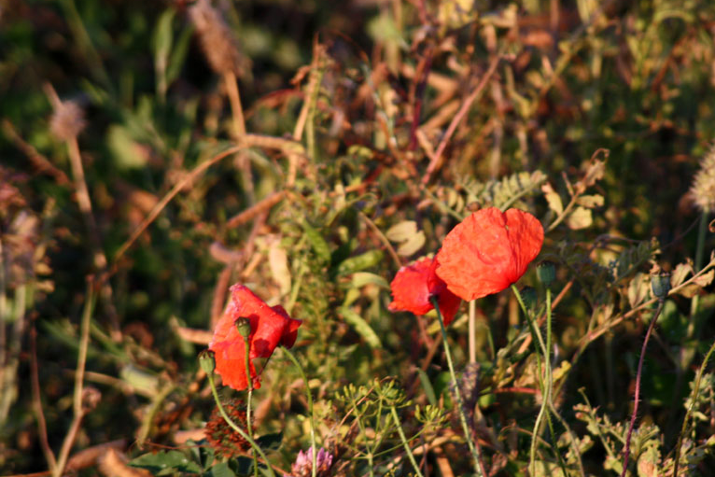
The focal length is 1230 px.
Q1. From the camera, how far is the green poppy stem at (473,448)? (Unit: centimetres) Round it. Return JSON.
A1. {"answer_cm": 58}

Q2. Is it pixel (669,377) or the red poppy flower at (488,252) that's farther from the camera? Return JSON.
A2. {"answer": "pixel (669,377)"}

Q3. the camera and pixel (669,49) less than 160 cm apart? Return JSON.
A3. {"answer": true}

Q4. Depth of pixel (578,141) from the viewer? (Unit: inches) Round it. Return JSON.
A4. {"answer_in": 34}

